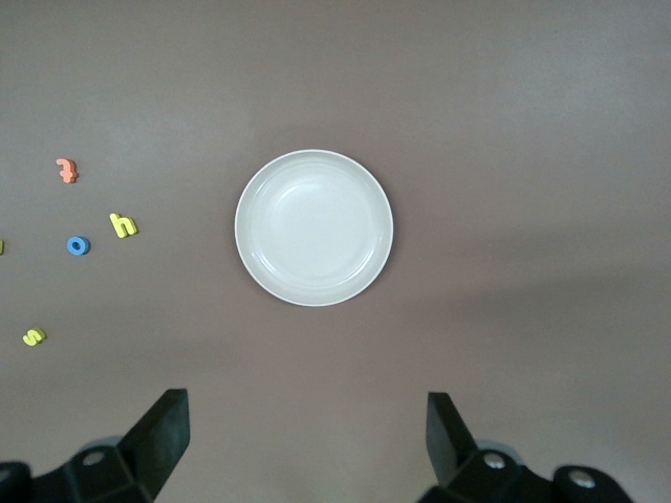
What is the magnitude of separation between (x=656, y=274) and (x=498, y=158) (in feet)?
0.843

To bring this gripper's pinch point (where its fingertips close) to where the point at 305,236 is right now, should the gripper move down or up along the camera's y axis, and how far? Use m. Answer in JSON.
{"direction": "up", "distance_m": 0.082}

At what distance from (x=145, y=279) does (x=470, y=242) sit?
1.437 ft

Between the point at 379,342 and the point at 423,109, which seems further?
the point at 379,342

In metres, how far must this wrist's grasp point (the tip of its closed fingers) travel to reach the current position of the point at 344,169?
0.380

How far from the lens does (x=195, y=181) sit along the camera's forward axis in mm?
525

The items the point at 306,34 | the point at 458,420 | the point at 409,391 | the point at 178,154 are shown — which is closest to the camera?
the point at 458,420

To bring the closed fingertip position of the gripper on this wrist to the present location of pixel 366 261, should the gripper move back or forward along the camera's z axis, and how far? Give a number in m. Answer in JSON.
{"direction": "forward", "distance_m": 0.364}

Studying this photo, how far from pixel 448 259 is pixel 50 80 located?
0.553 m

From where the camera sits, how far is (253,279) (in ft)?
1.794

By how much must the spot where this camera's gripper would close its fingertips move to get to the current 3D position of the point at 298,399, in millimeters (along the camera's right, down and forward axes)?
(-45, 147, 406)

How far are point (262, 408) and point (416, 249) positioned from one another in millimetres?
311

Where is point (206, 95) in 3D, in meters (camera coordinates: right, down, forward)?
(-0.165, -0.197, 0.504)

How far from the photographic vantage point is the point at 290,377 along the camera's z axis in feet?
1.855

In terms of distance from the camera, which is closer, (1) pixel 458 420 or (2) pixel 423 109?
(1) pixel 458 420

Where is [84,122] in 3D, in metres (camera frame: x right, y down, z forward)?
(-0.325, -0.168, 0.514)

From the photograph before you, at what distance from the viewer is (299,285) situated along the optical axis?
1.764 ft

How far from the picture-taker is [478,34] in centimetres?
48.0

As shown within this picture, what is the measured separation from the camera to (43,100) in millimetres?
510

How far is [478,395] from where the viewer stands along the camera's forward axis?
557 mm

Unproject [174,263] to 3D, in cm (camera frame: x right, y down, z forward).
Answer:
(-22.1, 1.4, 54.7)

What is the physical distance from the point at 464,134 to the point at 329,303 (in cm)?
27.2

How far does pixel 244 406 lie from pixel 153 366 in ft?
0.465

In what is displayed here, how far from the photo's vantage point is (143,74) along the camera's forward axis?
501mm

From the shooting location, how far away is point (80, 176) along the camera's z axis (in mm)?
527

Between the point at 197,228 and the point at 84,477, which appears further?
the point at 197,228

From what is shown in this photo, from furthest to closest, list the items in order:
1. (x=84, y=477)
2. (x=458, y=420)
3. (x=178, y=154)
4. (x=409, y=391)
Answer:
(x=409, y=391) > (x=178, y=154) > (x=458, y=420) > (x=84, y=477)
